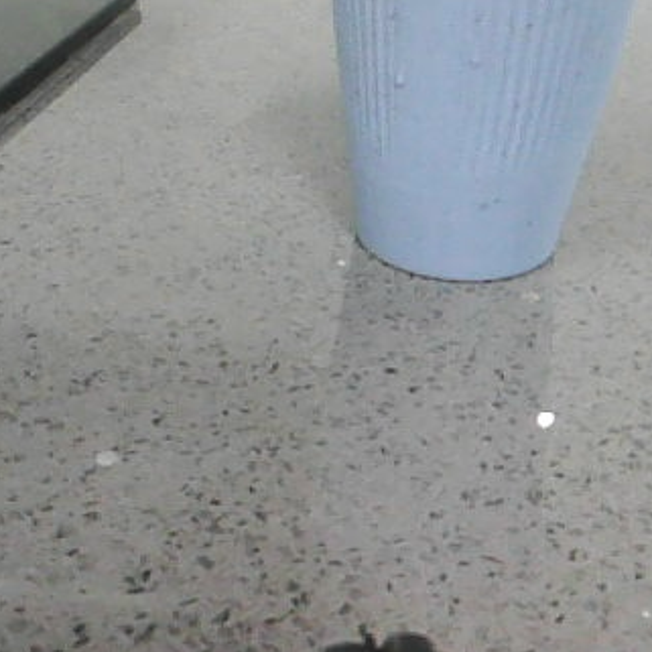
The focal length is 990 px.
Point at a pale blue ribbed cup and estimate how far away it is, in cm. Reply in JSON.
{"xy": [478, 110], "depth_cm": 22.3}
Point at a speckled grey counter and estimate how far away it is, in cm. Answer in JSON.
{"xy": [135, 484], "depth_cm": 18.7}
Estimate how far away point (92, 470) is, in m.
0.19
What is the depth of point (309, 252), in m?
0.27
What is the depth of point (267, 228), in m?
0.28
